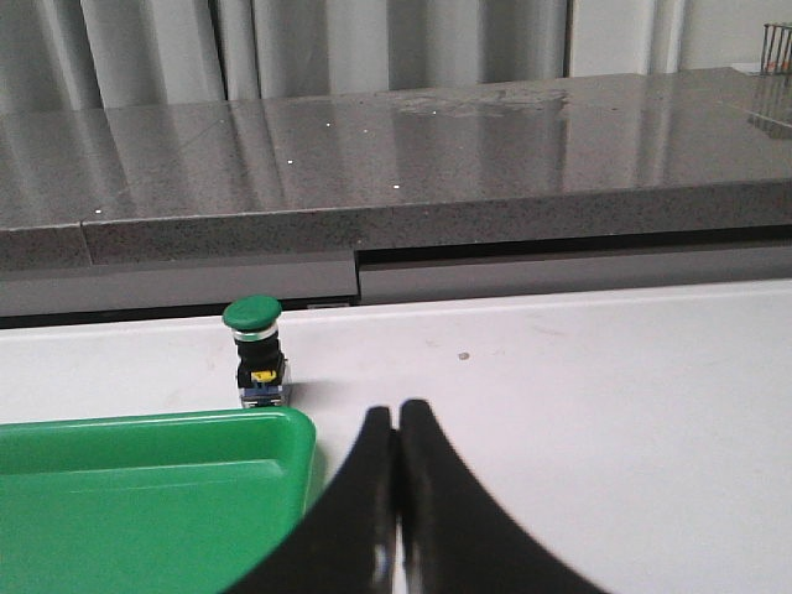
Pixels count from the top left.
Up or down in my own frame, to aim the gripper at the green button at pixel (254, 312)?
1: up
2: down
2
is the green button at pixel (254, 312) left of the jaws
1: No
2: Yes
2
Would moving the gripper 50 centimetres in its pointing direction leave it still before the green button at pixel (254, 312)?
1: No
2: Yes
1
